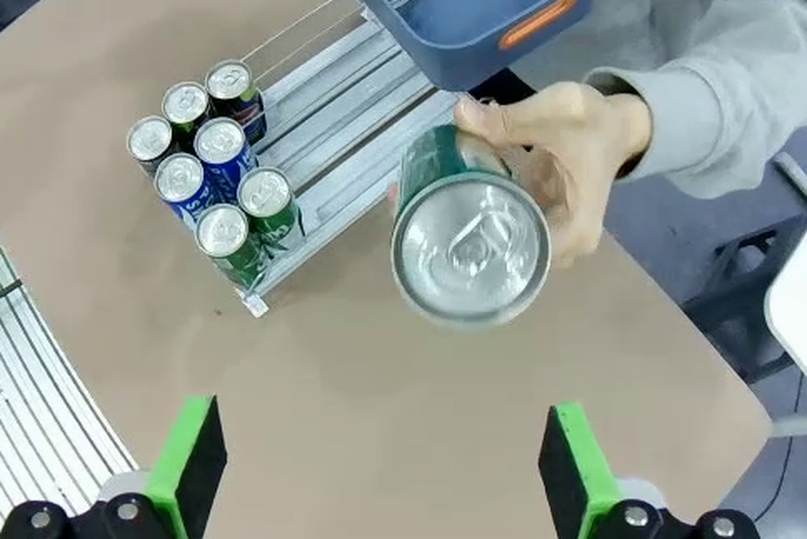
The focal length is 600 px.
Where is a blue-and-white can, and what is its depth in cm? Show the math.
Pixel: (224, 149)
Edge pixels: (207, 169), (249, 147)
Size in pixels = sqrt((249 - 207)^2 + (169 - 147)^2) = 47 px
True size: about 4.6 cm
Distance from the camera = focal length * true size / size in pixels = 600 * 4.6 / 47 = 58.7 cm
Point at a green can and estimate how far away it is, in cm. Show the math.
Pixel: (227, 241)
Edge pixels: (215, 264), (248, 231)
Size in pixels = sqrt((248 - 215)^2 + (264 - 231)^2) = 47 px
True size: about 4.5 cm
Distance from the camera = focal length * true size / size in pixels = 600 * 4.5 / 47 = 57.4 cm
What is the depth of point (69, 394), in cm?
77.0
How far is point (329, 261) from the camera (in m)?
0.68
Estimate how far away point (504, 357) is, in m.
0.65
